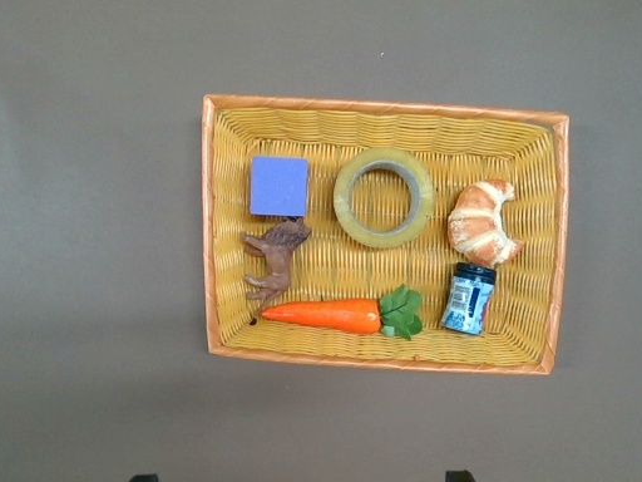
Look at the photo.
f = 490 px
Input: If the yellow basket near (x=465, y=144) gets towed away from the middle of the image, which side goes last, right or left?
Output: left
Input: If a short strip of tape had to go all the way around its width, which is it more likely to reach around, the yellow basket near (x=465, y=144) or the tape?
Output: the tape
Input: Starting a slow upward pan at the bottom of the picture, which would a viewer see before the other: the tape or the croissant?
Output: the croissant
